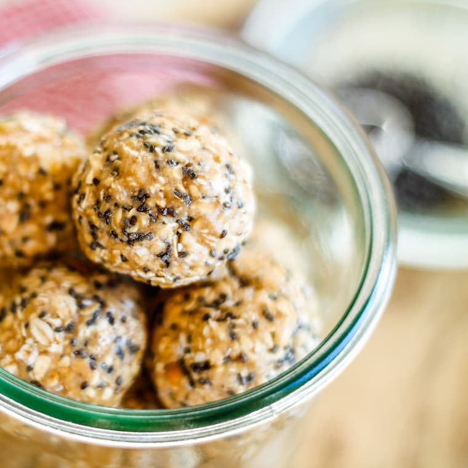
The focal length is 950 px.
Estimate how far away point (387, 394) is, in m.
0.271
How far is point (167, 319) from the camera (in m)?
0.207
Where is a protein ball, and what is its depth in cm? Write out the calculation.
Pixel: (162, 200)
Opposite edges: (72, 202), (254, 199)
Apparent size = √((254 - 72)² + (202 - 199)²) = 182 px
True size ≈ 3.7 cm
Distance = focal length × true size / apparent size = 950 × 3.7 / 182 = 19.3 cm
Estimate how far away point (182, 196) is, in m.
0.189
